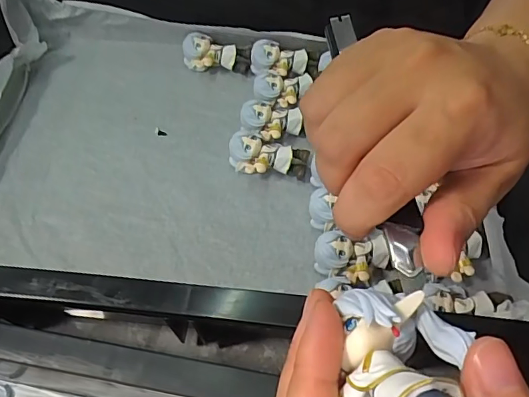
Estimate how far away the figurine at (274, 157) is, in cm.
36.4
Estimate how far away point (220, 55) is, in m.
0.409
